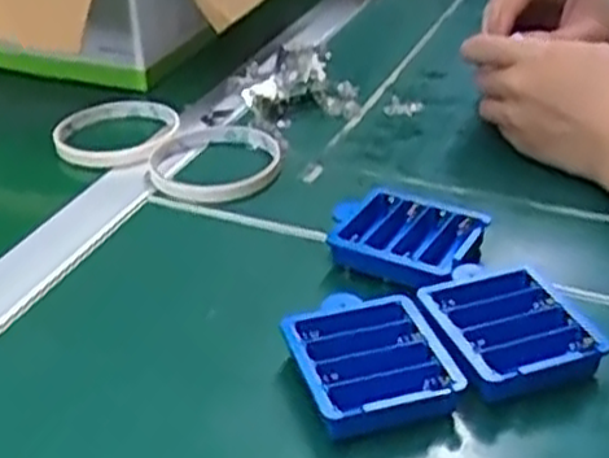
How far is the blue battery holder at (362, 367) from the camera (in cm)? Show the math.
Opposite edges: (306, 385), (440, 342)
Real size: about 6.4 cm
Size in the image = sqrt((440 - 306)^2 + (385 - 342)^2) = 141 px
Focal length: about 910 px
Distance from the camera = focal length * real size / size in the image = 910 * 6.4 / 141 = 41.3 cm
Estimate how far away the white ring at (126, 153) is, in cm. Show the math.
Opposite edges: (52, 141), (180, 123)
Real size: about 8.7 cm
Size in the image = sqrt((180 - 52)^2 + (141 - 123)^2) = 129 px
Distance from the camera = focal length * real size / size in the image = 910 * 8.7 / 129 = 61.4 cm
